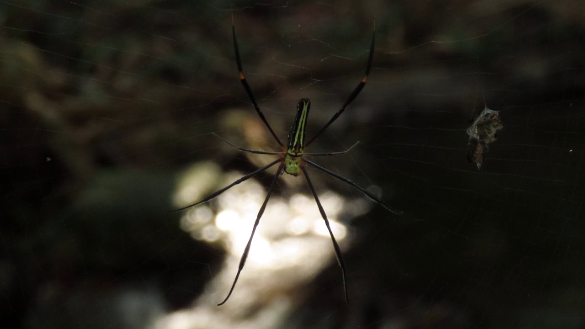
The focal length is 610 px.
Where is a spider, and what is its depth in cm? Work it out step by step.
Position in the image: (294, 161)
Opposite edges: (221, 304), (374, 23)
Span in pixels = sqrt((374 - 221)^2 + (304 - 23)^2) = 320 px
Physical span ≈ 15.5 cm
Depth = focal length * physical span / span in pixels = 610 * 15.5 / 320 = 29.5 cm
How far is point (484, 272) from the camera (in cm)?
35.0
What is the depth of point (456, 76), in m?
0.392
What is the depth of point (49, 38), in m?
0.400
